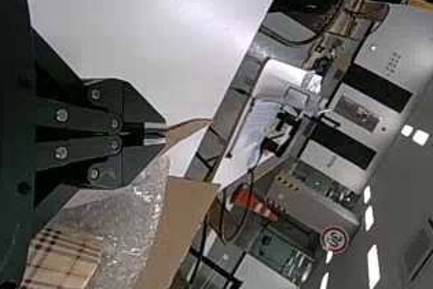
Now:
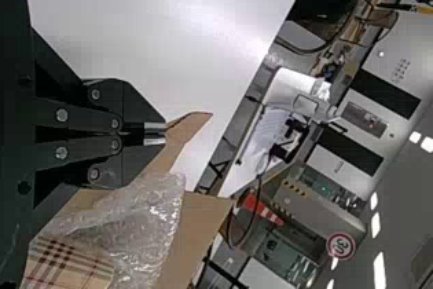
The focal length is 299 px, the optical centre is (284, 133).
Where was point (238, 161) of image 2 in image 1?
[228, 154]
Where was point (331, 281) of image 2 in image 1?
[326, 274]
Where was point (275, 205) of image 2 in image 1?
[269, 201]
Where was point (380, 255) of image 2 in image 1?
[373, 247]
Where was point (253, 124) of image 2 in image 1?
[243, 117]
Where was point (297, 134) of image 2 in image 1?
[288, 127]
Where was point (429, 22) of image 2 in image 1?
[420, 16]
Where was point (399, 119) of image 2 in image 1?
[391, 112]
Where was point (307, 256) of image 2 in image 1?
[301, 251]
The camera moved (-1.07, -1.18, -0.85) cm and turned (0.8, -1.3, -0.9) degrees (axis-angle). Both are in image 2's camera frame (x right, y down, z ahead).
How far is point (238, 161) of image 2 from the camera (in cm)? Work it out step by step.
Same point in image 1: (228, 154)
Lens distortion: small
With the camera's turn undone = (228, 154) rotated by (-0.8, 1.3, 0.9) degrees = (235, 157)
Disparity in y = 157 − 161 = -4 px, too small to triangulate
Depth ≈ 111.8 cm
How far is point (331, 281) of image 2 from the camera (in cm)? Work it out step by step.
Same point in image 1: (326, 274)
Lens distortion: small
With the camera's turn undone = (326, 274) rotated by (-0.8, 1.3, 0.9) degrees = (331, 280)
Disparity in y = 280 − 281 = -1 px, too small to triangulate
Depth ≈ 830.1 cm
